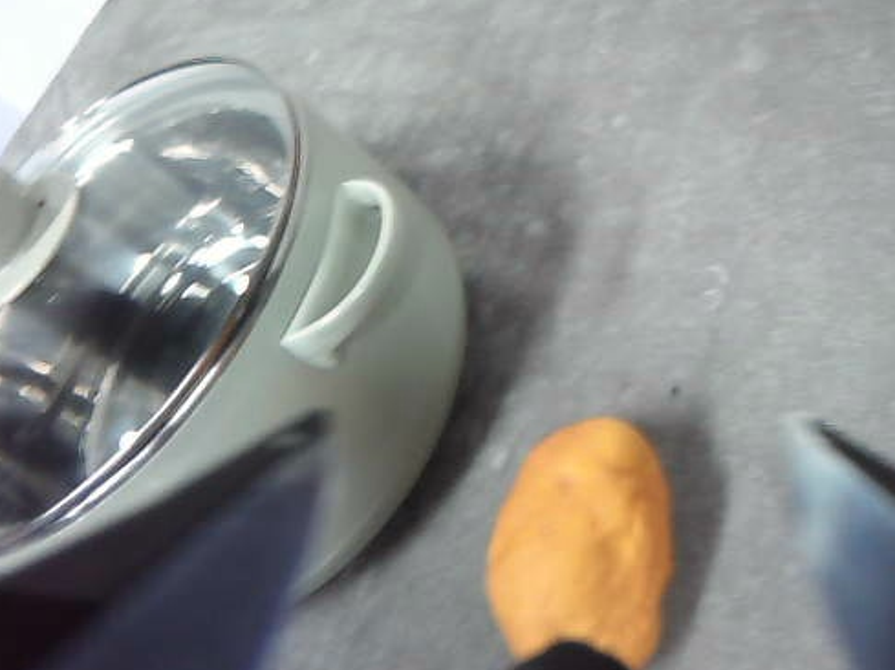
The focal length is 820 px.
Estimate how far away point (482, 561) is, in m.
0.354
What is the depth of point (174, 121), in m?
0.416
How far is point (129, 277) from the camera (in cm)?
44.4
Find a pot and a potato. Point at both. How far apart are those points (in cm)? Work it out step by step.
Pot: pixel (396, 348), depth: about 34.4 cm
Potato: pixel (584, 540), depth: about 28.1 cm
Offset across the image: about 9.7 cm
Depth offset = 34.4 - 28.1 = 6.3 cm
Total distance = sqrt(offset across the image^2 + depth offset^2) = sqrt(9.7^2 + 6.3^2) = 11.6 cm
